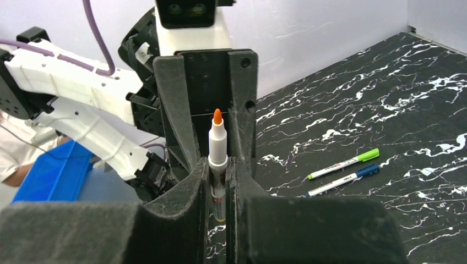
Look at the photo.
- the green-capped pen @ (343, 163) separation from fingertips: 0.384 m.
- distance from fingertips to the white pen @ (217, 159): 0.025 m.
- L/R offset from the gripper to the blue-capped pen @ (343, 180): 0.213 m right.
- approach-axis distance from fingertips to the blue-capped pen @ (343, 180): 0.129 m.
